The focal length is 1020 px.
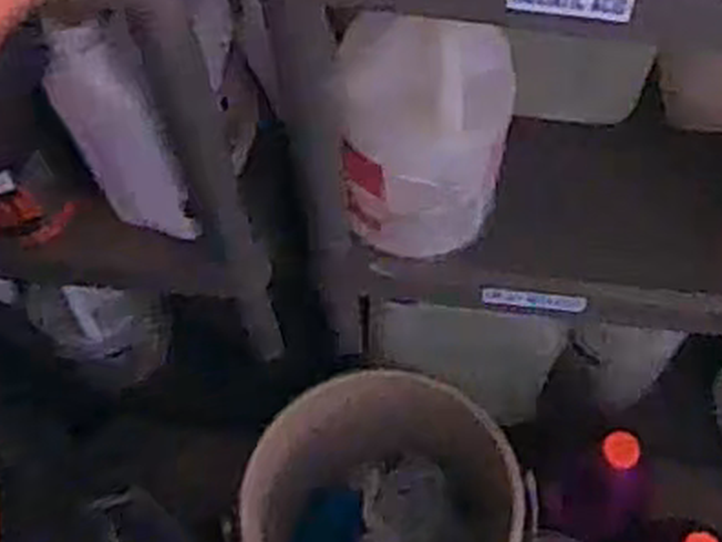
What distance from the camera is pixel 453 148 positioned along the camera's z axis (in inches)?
32.45

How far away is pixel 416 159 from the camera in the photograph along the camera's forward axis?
2.800ft

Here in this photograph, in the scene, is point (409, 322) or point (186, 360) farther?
point (186, 360)

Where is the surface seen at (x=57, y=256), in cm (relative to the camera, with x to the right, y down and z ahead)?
(-34.1, -1.6, 118.3)

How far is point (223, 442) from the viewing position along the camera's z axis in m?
1.42

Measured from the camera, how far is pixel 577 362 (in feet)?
4.23

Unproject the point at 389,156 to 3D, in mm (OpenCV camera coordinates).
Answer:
(24, -97, 867)

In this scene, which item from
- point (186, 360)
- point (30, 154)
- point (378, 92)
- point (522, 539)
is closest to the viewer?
point (378, 92)

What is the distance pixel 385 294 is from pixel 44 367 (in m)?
0.41

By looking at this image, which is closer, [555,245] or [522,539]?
[522,539]

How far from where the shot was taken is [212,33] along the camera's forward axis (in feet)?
2.94

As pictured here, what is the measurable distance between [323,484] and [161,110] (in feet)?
2.28

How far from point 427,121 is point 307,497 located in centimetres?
66.3

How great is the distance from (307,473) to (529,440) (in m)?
0.29

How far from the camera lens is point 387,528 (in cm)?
134.0

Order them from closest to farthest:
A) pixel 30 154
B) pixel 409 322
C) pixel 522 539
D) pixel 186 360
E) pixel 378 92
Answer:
1. pixel 378 92
2. pixel 30 154
3. pixel 522 539
4. pixel 409 322
5. pixel 186 360

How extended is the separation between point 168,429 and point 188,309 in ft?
0.53

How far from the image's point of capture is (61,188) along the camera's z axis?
0.98m

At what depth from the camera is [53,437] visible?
1.26 meters

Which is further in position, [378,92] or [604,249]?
[604,249]

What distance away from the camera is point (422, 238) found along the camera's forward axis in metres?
0.91

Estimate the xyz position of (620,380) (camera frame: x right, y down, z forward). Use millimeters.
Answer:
(337, 142, 1294)

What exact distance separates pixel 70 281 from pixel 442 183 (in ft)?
1.79
